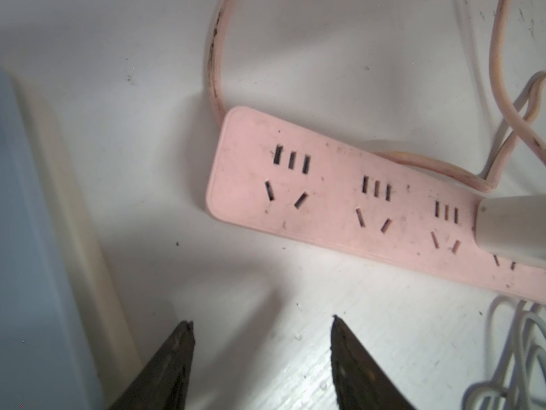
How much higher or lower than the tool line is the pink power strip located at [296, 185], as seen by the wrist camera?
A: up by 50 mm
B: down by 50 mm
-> A
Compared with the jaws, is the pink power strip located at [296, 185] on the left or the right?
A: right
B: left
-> A
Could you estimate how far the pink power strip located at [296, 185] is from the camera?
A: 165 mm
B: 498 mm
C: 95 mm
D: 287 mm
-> C
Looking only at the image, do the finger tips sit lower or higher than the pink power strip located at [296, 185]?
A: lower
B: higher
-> A
